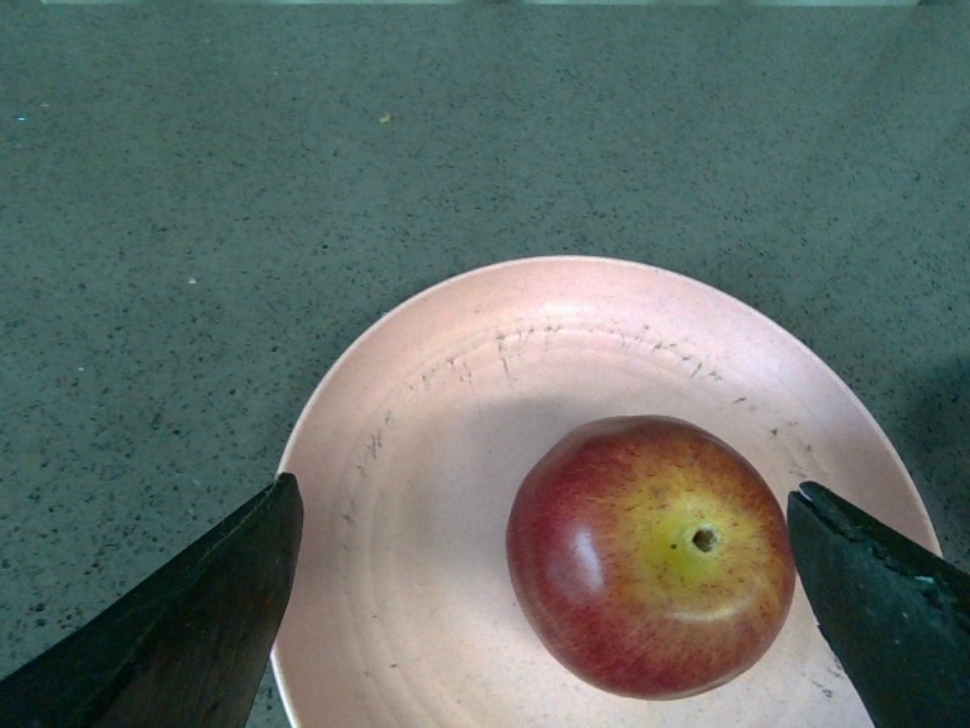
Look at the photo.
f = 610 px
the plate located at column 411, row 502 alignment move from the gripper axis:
35 mm to the left, 80 mm down
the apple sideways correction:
32 mm to the right
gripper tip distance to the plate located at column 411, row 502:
124 mm
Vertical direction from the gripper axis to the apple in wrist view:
Down
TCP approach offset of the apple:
26 mm
